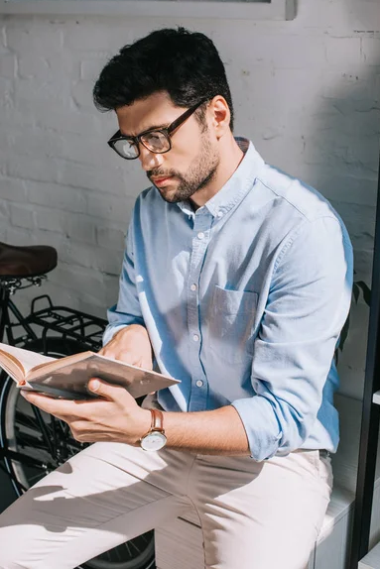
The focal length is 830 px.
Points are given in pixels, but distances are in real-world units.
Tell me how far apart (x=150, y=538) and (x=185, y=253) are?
988mm

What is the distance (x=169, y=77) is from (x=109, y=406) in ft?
2.13

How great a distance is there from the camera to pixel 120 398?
4.74 ft

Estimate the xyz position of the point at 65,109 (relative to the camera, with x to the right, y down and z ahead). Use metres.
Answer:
(-0.39, -0.55, 2.63)

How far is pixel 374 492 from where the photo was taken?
186cm

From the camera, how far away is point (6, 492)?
281cm

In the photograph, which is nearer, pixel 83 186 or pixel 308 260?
pixel 308 260

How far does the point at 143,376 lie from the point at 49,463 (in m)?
1.13

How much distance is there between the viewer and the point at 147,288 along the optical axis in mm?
1899

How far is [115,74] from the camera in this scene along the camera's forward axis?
165cm

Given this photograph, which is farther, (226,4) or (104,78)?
(226,4)

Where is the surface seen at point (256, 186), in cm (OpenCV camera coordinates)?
(14, -20, 170)

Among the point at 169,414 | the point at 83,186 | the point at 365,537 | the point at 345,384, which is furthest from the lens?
the point at 83,186

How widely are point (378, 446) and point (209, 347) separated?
21.6 inches

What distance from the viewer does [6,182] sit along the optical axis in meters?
2.95

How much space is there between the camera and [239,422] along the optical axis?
60.0 inches

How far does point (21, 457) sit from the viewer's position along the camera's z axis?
99.0 inches

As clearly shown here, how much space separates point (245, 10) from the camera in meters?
2.02

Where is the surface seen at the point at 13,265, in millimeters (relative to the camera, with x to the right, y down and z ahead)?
(-505, -55, 2374)

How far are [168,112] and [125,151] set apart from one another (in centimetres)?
16

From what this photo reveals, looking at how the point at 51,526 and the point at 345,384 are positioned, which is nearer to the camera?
the point at 51,526

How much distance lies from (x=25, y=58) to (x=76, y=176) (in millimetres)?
433

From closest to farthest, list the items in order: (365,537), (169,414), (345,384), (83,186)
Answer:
(169,414) → (365,537) → (345,384) → (83,186)
